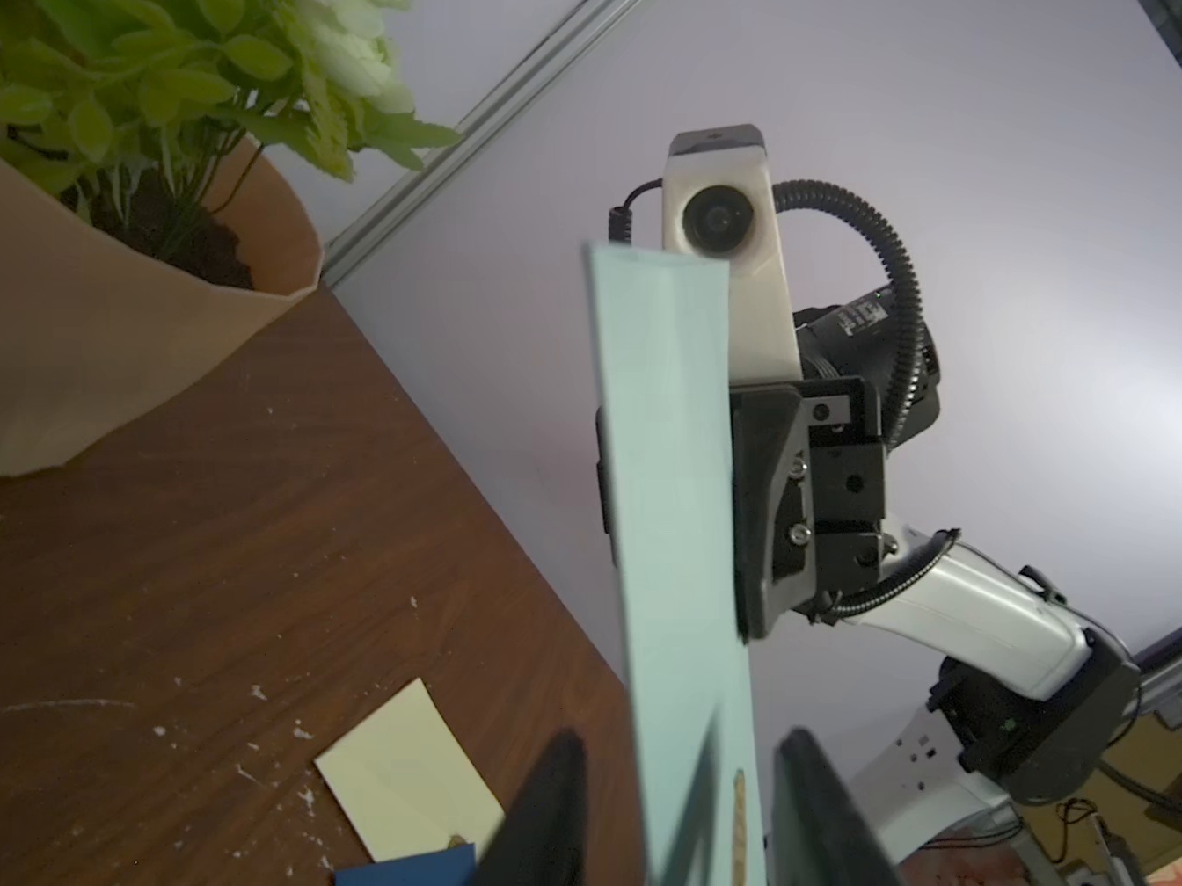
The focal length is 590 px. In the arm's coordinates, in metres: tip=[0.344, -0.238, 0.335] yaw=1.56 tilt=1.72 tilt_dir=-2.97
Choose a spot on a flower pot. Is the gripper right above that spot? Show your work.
Flower pot: at (13, 334)
Going straight down, the gripper lands: below the image
Offset right in the image ~ -0.213 m
Offset up in the image ~ 0.170 m
Image right, in the arm's axes = (cos(yaw), sin(yaw)) = (cos(1.56), sin(1.56)) = (0.011, 1.000)
Image up, in the arm's axes = (-sin(yaw), cos(yaw)) = (-1.000, 0.011)
Move = offset right * image right + offset up * image up = -0.213 * (0.011, 1.000) + 0.170 * (-1.000, 0.011) = (-0.172, -0.211) m
Target = tip + move = (0.344, -0.238) + (-0.172, -0.211) = (0.172, -0.449) m
Distance to move = sqrt((-0.172)**2 + (-0.211)**2) = 0.272 m
Lined up (within 0.02 m)? 0.272 >= 0.02, so no
